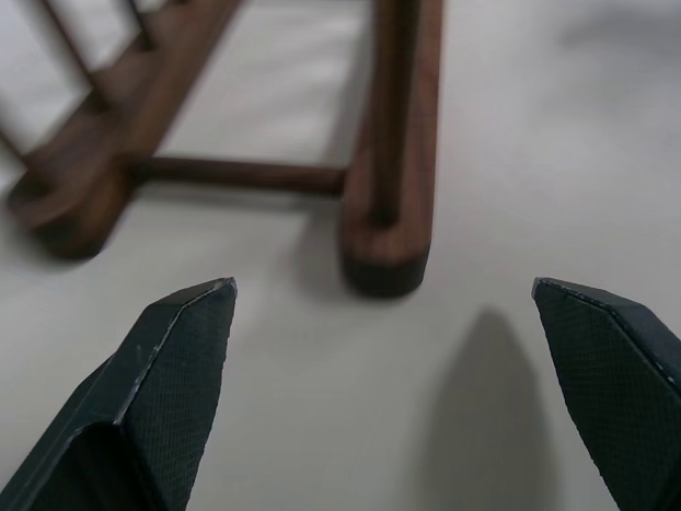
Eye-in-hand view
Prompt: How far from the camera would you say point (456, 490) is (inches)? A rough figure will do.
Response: 3 inches.

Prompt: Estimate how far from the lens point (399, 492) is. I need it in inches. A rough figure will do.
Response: 3 inches.

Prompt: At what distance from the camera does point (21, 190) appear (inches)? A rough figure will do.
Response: 5 inches.

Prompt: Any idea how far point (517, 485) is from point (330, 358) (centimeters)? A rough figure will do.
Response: 5 centimeters.

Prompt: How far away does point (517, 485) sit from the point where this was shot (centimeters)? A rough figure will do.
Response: 9 centimeters.

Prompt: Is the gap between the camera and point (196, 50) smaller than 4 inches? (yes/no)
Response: No.

